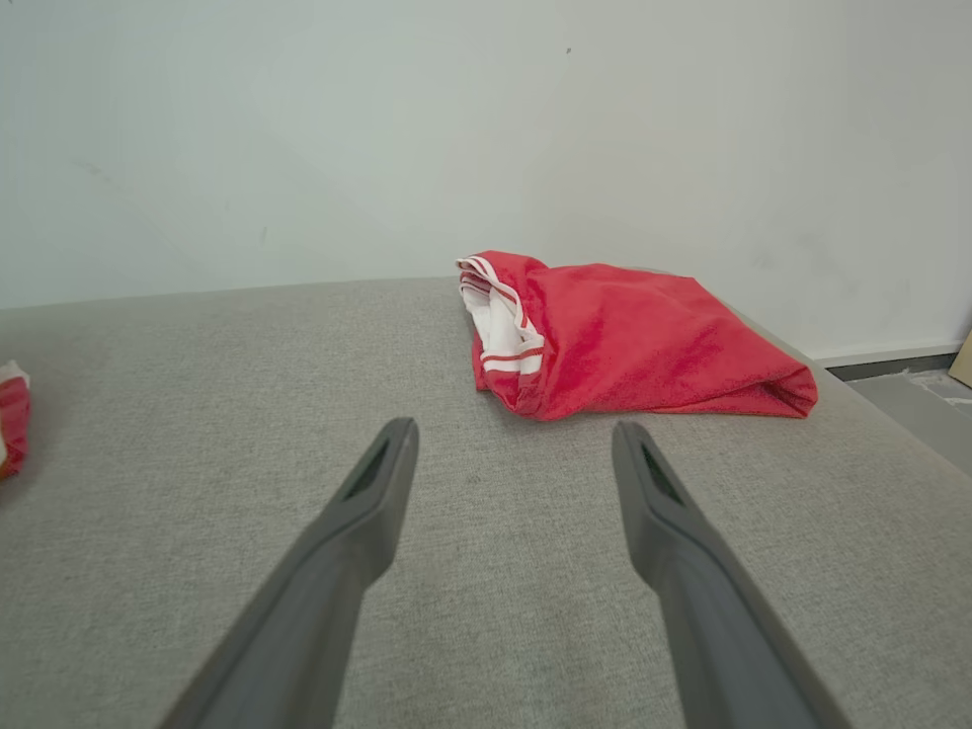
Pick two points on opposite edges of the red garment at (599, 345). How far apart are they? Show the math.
True span ≈ 19.8 cm
Edge pixels: (475, 330), (809, 371)
Span in the image = √((809 − 475)² + (371 − 330)²) = 337 px
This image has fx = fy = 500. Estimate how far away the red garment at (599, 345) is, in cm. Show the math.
Depth = focal length × true span ÷ span in the image = 500 × 19.8 ÷ 337 = 29.4 cm
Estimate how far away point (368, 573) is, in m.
0.081
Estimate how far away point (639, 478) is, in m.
0.090
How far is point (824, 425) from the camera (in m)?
0.296
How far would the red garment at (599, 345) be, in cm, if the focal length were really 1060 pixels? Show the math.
Depth = focal length × true span ÷ span in the image = 1060 × 19.8 ÷ 337 = 62.3 cm
